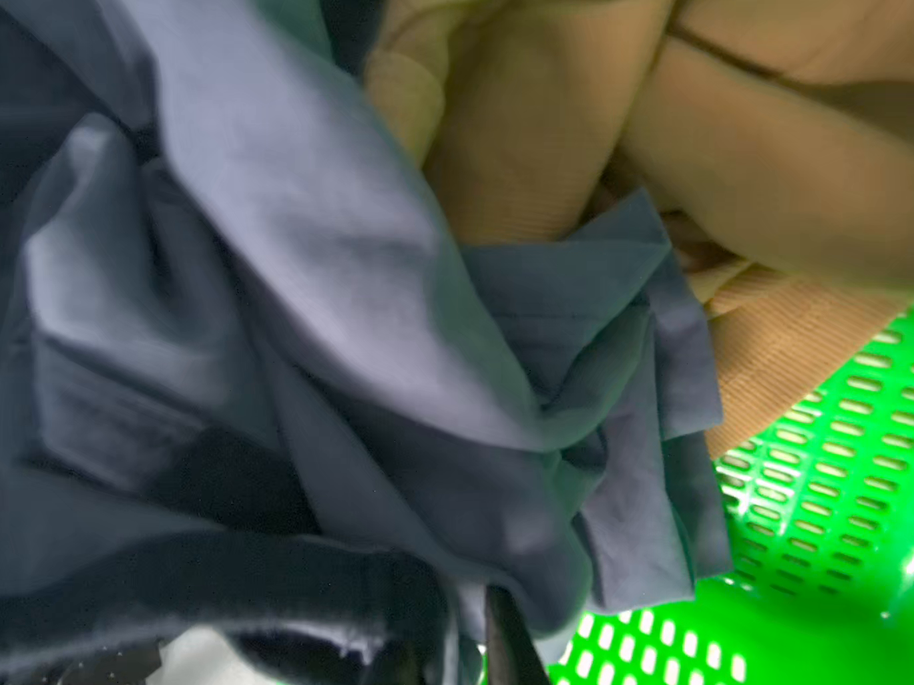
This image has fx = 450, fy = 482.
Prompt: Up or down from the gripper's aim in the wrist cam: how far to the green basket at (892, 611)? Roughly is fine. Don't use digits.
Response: down by four centimetres

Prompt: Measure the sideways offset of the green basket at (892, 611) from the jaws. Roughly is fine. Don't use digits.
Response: right by thirteen centimetres

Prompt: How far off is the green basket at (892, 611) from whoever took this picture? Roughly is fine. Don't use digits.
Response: thirteen centimetres

